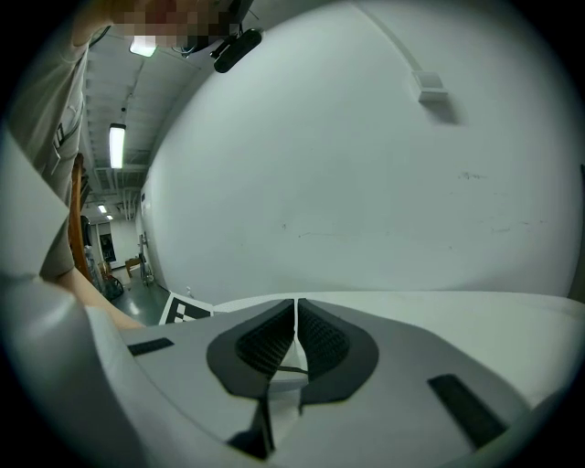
Tell me which of the surface at (210, 290) and the surface at (303, 137) sits nearer to the lens. Answer in a sentence. It's the surface at (303, 137).
Tell me which of the surface at (243, 152) and the surface at (239, 258) sits nearer to the lens. Answer in a sentence. It's the surface at (243, 152).
What's the depth to the surface at (332, 230)? Tell me briefly. About 0.401 m.
How far off is the surface at (278, 112) from whoever took this picture? Tell me briefly. About 0.410 m from the camera.
From this vantage point, how far off is the surface at (306, 169)? Tell me briefly. Somewhere near 0.405 m.
If I drew a straight line from the surface at (243, 152) to the surface at (303, 137), how long would it be? Tell me briefly. Roughly 0.270 m.
